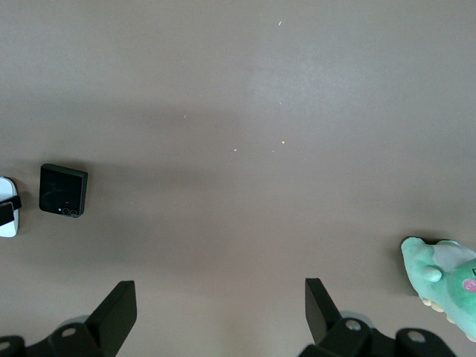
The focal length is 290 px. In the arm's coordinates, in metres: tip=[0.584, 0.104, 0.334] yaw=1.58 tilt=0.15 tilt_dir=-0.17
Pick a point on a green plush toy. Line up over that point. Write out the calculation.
Green plush toy: pixel (447, 285)
Where the gripper would land: (236, 163)
Error right in the picture ≈ 0.313 m
Error up in the picture ≈ -0.166 m
Picture right, in the arm's axes = (cos(yaw), sin(yaw)) = (cos(1.58), sin(1.58)) = (-0.009, 1.000)
Picture up, in the arm's axes = (-sin(yaw), cos(yaw)) = (-1.000, -0.009)
Move = error right × picture right + error up × picture up = 0.313 × (-0.009, 1.000) + (-0.166) × (-1.000, -0.009) = (0.163, 0.314) m
New position = tip + move = (0.584, 0.104) + (0.163, 0.314) = (0.747, 0.418) m
Distance to move = √(0.163² + 0.314²) = 0.354 m
Already lined up (within 0.02 m)? 0.354 ≥ 0.02, so no
